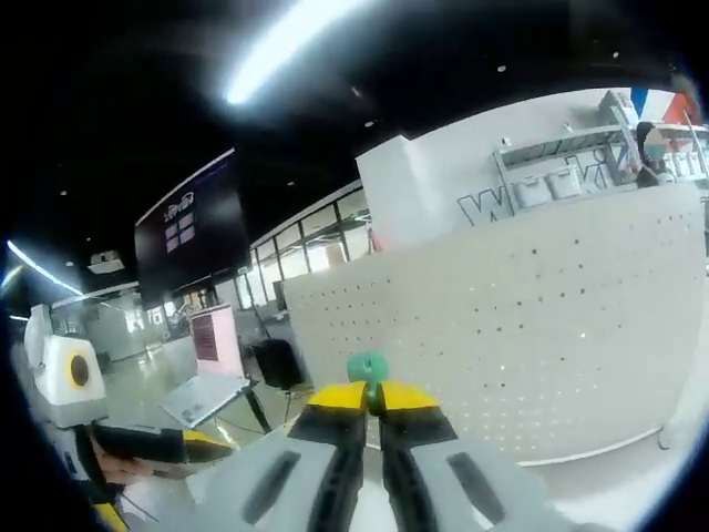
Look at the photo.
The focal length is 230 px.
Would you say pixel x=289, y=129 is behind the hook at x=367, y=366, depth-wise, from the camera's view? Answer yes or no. Yes.
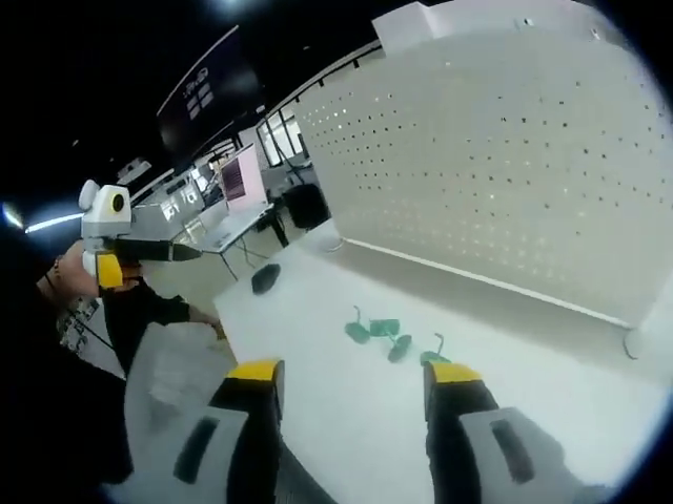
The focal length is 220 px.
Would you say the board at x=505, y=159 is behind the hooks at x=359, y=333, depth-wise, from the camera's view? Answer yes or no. No.
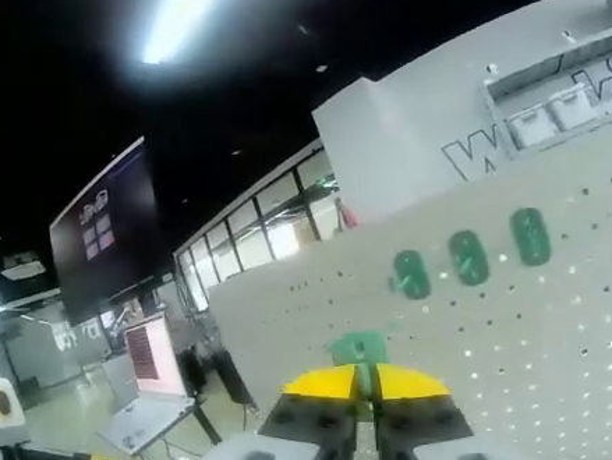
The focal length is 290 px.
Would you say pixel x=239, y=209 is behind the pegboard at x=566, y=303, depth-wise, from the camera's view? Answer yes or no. Yes.
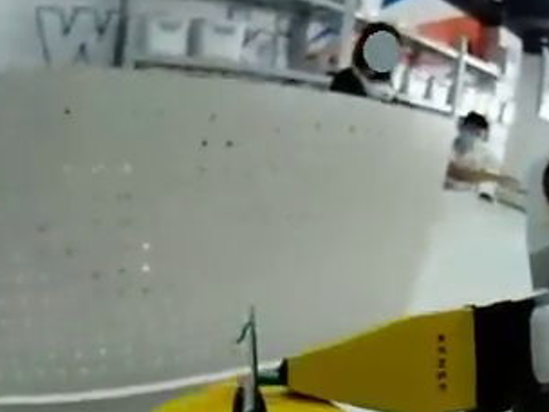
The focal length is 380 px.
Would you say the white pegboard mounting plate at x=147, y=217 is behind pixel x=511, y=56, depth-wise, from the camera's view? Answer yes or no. No.
